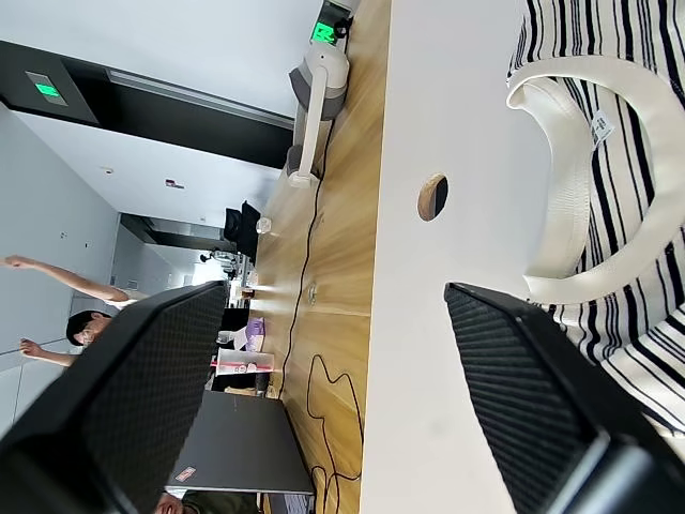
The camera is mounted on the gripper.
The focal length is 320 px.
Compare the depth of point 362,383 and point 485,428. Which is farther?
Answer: point 362,383
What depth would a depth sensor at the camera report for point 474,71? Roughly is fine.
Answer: 12 inches
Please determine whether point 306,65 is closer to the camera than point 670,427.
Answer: no
